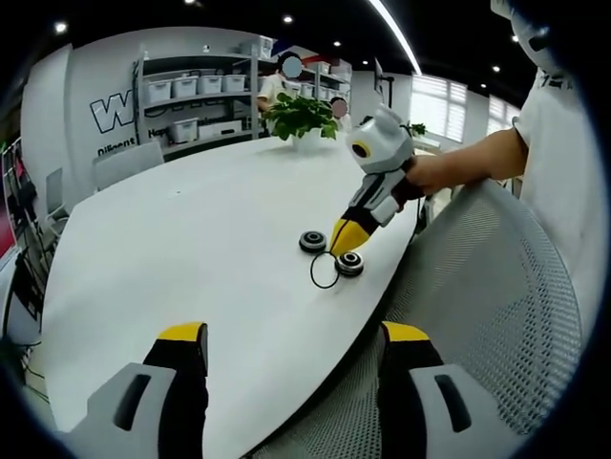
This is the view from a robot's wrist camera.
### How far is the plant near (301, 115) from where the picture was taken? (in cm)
about 80.9 centimetres

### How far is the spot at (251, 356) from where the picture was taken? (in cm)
about 17.8 centimetres

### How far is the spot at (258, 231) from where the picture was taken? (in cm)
about 36.4 centimetres

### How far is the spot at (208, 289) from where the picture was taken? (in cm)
about 24.9 centimetres

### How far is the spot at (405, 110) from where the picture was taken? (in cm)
about 428.5 centimetres

